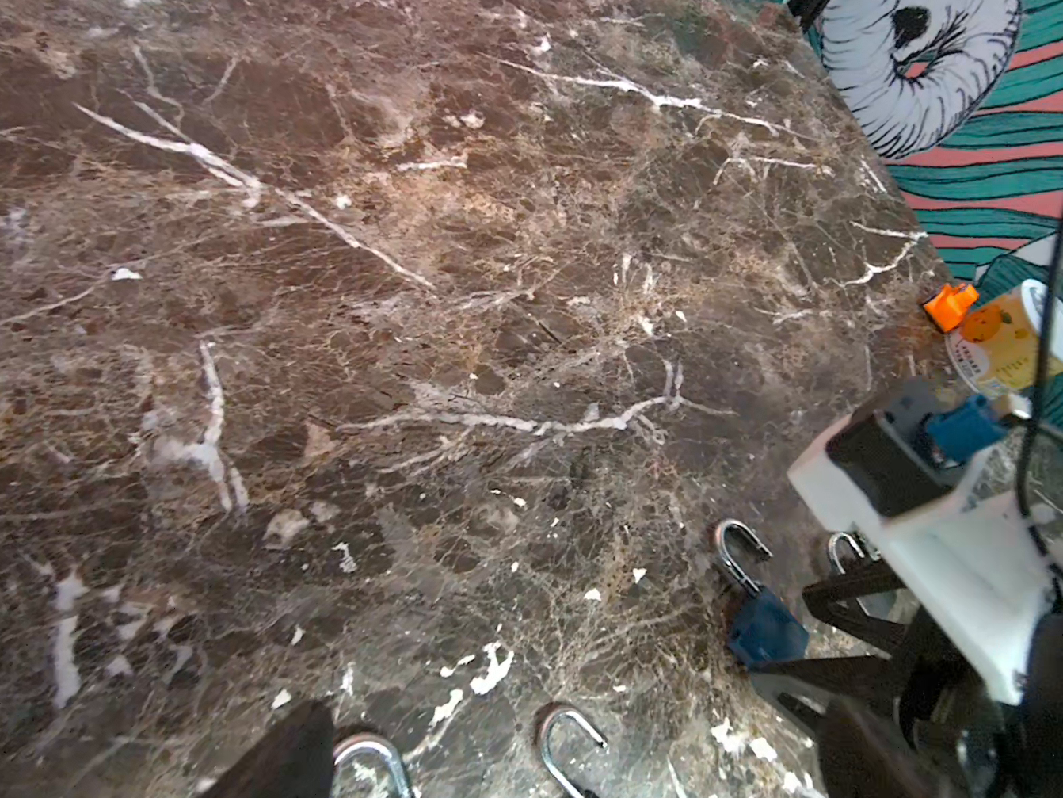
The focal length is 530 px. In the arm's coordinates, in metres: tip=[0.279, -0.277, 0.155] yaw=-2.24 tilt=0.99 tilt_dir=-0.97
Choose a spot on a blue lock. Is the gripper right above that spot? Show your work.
Blue lock: at (351, 747)
Spot straight below the gripper: (417, 720)
Offset right in the image ≈ -0.023 m
Offset up in the image ≈ -0.008 m
Image right, in the arm's axes = (cos(yaw), sin(yaw)) = (cos(-2.24), sin(-2.24)) = (-0.620, -0.784)
Image up, in the arm's axes = (-sin(yaw), cos(yaw)) = (0.784, -0.620)
Move = offset right × image right + offset up × image up = -0.023 × (-0.620, -0.784) + (-0.008) × (0.784, -0.620) = (0.008, 0.023) m
Target = tip + move = (0.279, -0.277) + (0.008, 0.023) = (0.287, -0.254) m
Length of the move = √(0.008² + 0.023²) = 0.024 m
Lined up (within 0.02 m)? 0.024 ≥ 0.02, so no
